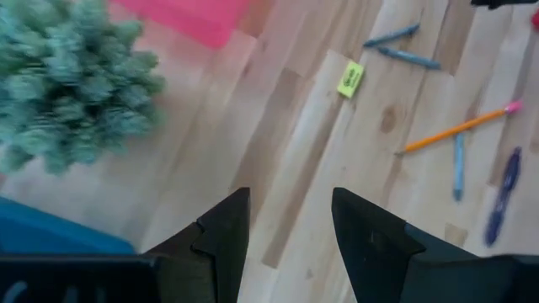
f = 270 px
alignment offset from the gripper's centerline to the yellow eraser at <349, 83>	right: 9cm / up: 2cm
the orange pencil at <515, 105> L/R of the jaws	right
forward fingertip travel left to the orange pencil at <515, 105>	27cm
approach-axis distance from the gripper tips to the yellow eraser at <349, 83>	26cm
